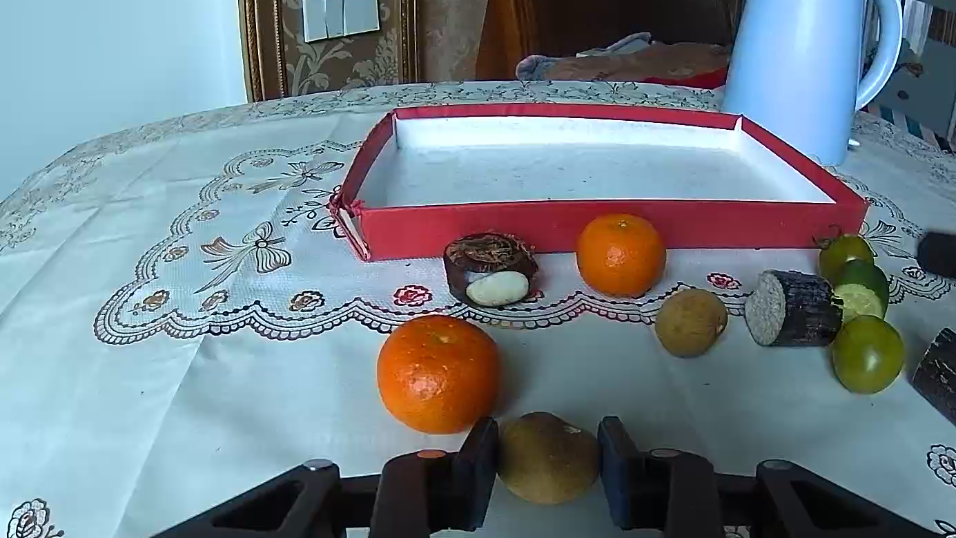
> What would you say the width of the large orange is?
0.042 meters
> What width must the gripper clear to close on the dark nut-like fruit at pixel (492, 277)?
0.040 meters
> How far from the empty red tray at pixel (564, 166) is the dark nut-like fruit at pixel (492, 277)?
0.185 meters
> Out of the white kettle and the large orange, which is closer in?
the large orange
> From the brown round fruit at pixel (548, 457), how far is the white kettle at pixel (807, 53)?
0.474 meters
